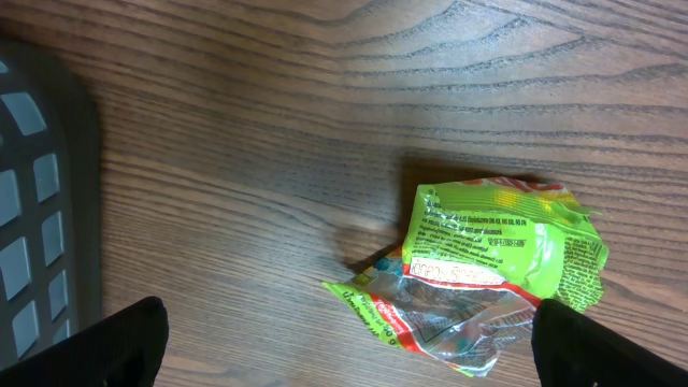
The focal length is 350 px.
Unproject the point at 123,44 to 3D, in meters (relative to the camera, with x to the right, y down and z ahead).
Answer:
(-0.120, -0.081, 0.187)

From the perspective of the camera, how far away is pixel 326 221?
8.72 inches

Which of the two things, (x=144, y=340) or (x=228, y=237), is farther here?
(x=228, y=237)

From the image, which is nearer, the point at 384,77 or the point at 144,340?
the point at 144,340

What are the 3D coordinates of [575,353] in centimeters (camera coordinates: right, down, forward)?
(4.9, 3.4, 7.3)

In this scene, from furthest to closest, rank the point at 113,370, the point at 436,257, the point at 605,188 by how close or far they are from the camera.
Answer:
1. the point at 605,188
2. the point at 436,257
3. the point at 113,370

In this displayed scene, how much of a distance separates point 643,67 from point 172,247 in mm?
294

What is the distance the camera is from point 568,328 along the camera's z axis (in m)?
0.077

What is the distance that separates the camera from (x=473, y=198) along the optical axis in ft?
0.543

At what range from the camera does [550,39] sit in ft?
0.561

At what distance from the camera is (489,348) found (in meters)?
0.206

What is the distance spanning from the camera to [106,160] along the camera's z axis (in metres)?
0.215

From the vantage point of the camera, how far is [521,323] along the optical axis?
197mm

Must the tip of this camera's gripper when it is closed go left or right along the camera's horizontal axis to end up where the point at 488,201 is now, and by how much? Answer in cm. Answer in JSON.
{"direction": "right", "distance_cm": 6.8}

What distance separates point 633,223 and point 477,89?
12.9 cm

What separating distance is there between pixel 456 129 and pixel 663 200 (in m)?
0.130

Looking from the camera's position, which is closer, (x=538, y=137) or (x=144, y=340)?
(x=144, y=340)

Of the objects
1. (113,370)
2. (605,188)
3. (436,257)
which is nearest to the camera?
(113,370)

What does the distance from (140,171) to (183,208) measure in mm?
34

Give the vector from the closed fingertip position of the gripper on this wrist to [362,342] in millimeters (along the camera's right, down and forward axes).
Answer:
(14, 77, 166)

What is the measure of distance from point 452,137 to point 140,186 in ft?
0.635

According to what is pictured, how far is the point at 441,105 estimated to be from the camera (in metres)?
0.188

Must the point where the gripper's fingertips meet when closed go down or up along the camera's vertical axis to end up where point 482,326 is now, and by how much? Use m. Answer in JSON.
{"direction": "down", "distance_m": 0.042}

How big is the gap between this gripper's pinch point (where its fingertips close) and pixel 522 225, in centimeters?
10.7

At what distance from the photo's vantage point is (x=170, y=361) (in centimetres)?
28.6

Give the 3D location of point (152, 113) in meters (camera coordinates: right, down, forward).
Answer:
(-0.112, -0.047, 0.201)

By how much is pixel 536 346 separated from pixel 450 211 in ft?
0.260
